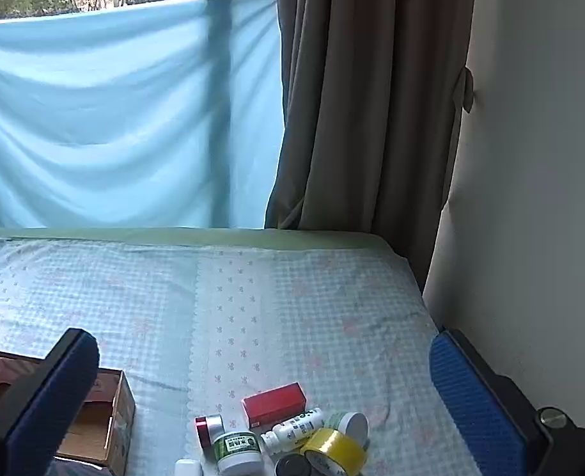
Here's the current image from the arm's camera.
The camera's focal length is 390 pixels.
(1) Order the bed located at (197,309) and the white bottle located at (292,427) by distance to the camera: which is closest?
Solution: The white bottle, it seems.
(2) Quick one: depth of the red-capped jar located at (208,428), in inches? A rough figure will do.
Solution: I'd estimate 21 in.
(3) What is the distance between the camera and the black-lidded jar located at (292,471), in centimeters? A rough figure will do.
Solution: Roughly 49 cm.
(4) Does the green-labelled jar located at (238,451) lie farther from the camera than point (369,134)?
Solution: No.
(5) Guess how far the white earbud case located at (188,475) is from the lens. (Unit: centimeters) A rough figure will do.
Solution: Its depth is about 50 cm.
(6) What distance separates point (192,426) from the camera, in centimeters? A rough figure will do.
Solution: About 58 cm.
